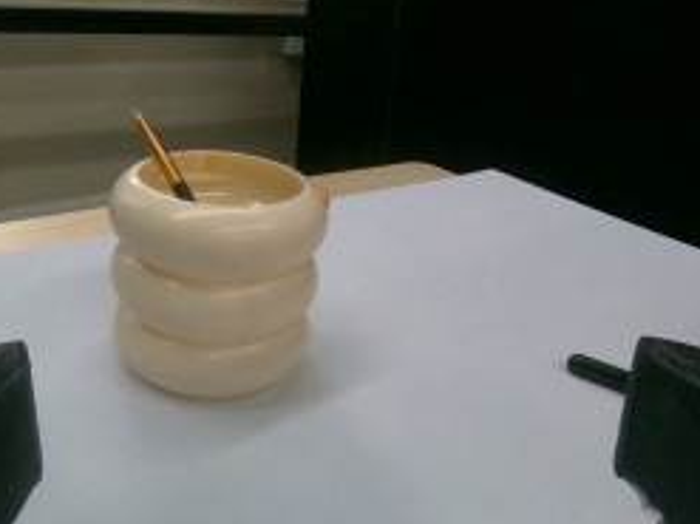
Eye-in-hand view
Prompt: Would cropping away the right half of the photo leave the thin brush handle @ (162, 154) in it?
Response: yes

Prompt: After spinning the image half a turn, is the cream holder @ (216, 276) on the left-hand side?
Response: no

